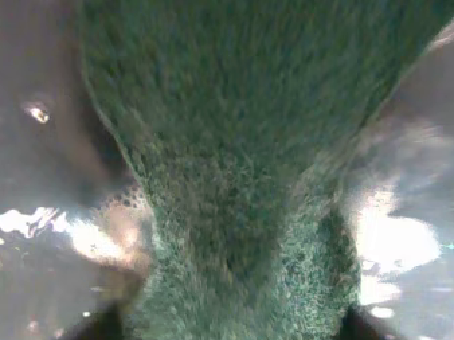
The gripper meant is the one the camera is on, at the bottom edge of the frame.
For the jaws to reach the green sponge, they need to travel 0.6 cm to the right, 6.0 cm up and 1.6 cm forward.
